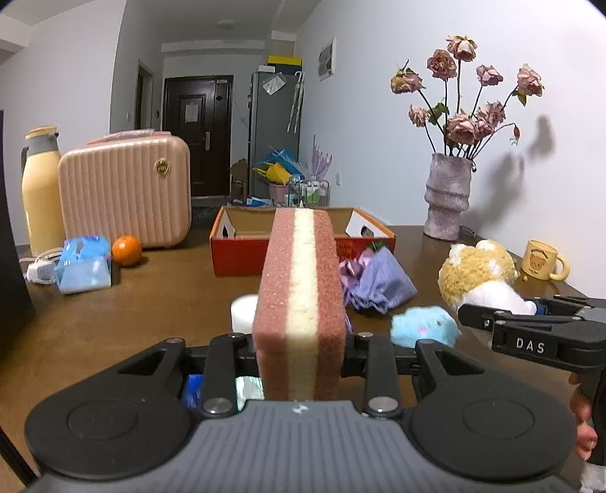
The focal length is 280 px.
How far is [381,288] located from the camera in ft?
1.254

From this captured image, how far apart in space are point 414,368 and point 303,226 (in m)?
0.084

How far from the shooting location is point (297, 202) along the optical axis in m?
2.311

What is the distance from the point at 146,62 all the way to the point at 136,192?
3.649 m

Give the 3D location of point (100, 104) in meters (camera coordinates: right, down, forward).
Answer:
(-1.888, -1.390, 1.881)

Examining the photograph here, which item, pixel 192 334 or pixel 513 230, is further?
pixel 513 230

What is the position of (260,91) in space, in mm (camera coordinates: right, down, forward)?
(-450, -1742, 2695)

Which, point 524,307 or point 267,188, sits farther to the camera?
point 267,188

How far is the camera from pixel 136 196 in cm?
49.3

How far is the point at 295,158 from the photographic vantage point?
307.6cm

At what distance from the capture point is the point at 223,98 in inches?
160.20

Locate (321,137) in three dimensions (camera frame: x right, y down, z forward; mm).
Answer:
(172, -1014, 2333)

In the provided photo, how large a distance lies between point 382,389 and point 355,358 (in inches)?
1.42

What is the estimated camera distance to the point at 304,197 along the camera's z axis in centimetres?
214.9

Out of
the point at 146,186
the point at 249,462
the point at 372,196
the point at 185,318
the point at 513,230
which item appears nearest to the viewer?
the point at 249,462

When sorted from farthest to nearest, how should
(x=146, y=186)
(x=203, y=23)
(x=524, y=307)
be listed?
(x=203, y=23), (x=146, y=186), (x=524, y=307)

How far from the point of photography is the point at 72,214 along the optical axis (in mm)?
453

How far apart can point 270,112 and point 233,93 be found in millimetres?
1848

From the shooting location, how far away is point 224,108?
4145 millimetres

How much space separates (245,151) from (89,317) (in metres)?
4.634

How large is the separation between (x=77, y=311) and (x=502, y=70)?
1.222 meters

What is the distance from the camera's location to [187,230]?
571mm
